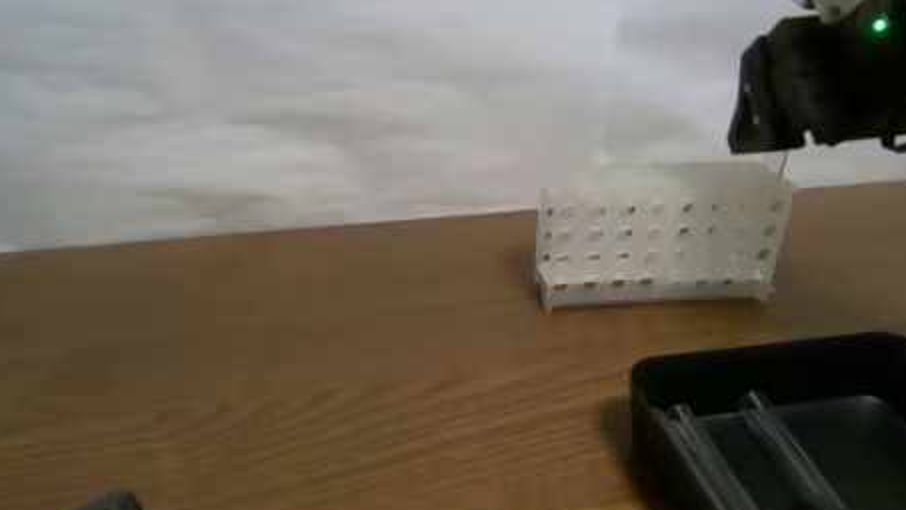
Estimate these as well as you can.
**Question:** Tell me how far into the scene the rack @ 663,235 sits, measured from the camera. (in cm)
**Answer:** About 48.3 centimeters.

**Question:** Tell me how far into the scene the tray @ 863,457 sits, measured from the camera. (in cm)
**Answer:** About 35.2 centimeters.

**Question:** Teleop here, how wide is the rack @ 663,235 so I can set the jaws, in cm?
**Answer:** Something like 10.6 centimeters.

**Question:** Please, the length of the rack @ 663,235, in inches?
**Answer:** About 7.5 inches.

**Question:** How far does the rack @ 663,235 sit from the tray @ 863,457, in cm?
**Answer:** That's roughly 19.9 centimeters.

